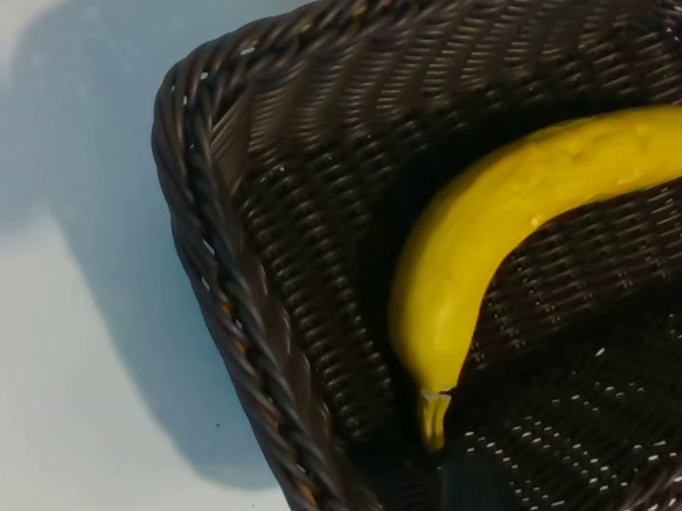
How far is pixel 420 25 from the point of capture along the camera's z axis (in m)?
0.12

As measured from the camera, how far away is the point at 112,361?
0.452ft

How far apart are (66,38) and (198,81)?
0.04 metres

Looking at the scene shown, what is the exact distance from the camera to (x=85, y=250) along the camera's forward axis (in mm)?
137

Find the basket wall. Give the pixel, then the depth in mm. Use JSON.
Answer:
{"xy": [246, 340], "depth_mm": 110}

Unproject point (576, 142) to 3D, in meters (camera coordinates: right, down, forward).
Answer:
(0.046, -0.022, 0.139)

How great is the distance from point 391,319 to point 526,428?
0.04 m

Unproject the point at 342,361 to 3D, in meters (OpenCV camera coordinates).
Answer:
(0.000, 0.022, 0.144)

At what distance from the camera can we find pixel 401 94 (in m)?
0.14

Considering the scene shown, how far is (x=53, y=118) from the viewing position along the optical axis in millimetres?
135

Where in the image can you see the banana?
[518, 230]

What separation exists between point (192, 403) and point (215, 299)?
0.04 metres

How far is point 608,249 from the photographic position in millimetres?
156

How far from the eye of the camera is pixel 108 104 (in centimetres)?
13.9

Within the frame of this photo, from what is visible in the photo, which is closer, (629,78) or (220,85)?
(220,85)

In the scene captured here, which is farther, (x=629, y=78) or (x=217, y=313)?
(x=629, y=78)

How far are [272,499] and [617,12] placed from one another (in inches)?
4.96

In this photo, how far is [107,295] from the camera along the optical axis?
0.452ft
